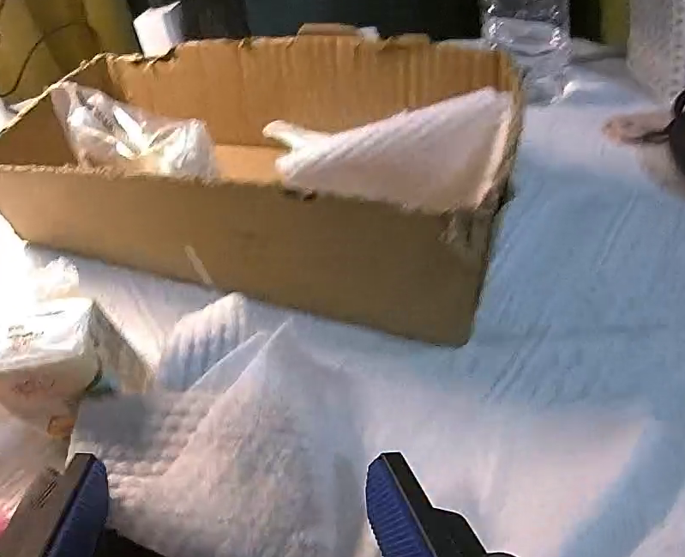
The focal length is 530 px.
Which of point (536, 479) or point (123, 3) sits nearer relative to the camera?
point (536, 479)

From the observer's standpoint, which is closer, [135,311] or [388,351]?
[388,351]

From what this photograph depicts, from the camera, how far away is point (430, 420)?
0.564 feet

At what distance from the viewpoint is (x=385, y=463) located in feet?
0.360

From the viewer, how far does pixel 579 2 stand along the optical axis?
1.395 feet

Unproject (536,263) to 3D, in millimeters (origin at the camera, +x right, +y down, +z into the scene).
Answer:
(86, -8, 222)

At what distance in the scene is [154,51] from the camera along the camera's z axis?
0.350 m

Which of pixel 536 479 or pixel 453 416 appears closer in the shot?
pixel 536 479

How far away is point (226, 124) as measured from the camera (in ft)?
0.993

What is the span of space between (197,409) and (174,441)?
0.43 inches

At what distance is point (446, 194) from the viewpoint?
0.220 m

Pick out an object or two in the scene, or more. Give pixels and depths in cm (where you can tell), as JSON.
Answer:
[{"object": "clear plastic bag", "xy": [133, 136]}, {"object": "rumpled white towel", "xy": [270, 449], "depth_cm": 12.6}, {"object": "folded white cloth", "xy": [403, 148], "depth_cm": 21.2}]

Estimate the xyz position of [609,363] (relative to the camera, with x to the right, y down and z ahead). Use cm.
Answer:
(10.2, 2.9, 18.0)

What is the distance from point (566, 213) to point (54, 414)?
0.238 m

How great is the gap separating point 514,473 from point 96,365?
0.131m

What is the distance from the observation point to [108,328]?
0.465ft

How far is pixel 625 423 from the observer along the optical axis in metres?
0.161

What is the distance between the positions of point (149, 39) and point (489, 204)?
308 millimetres
